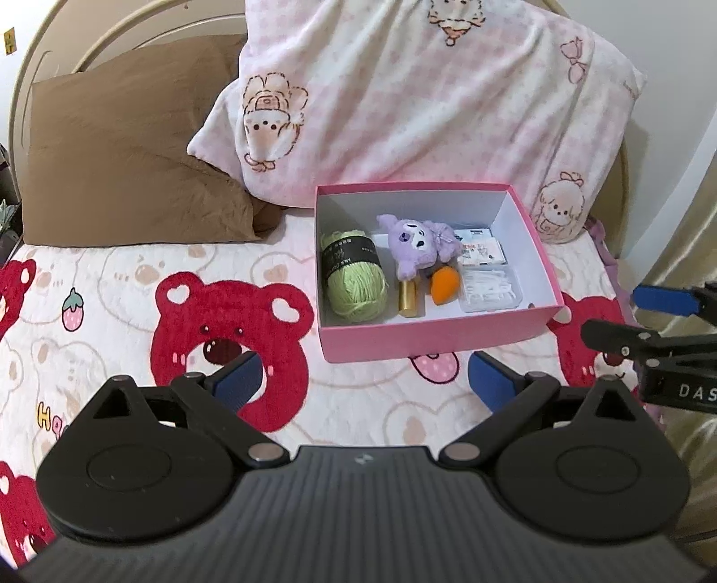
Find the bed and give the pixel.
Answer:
(112, 314)

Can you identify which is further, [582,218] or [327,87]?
[582,218]

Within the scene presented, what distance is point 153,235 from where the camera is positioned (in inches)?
18.63

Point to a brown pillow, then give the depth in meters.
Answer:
(130,157), 0.413 meters

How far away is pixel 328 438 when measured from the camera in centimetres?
36.0

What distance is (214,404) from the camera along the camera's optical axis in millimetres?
77

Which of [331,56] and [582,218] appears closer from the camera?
[331,56]

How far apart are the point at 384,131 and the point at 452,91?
0.369 ft

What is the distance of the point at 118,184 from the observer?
0.425 metres

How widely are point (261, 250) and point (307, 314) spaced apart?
129 millimetres

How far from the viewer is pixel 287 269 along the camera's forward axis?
1.583 feet

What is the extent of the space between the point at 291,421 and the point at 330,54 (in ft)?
1.498

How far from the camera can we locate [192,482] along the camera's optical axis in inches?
1.88

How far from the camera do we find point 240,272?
0.473m

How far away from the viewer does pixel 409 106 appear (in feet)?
1.347

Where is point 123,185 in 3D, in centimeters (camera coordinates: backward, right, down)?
(-42.7, -38.8, -15.3)

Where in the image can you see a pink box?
[429,337]

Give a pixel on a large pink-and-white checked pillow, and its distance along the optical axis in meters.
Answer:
[426, 103], 0.408 meters

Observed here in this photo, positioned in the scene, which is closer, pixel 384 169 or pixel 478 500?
pixel 478 500

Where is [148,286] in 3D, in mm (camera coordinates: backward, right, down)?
(-448, -333, 10)

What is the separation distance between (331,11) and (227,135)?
225mm
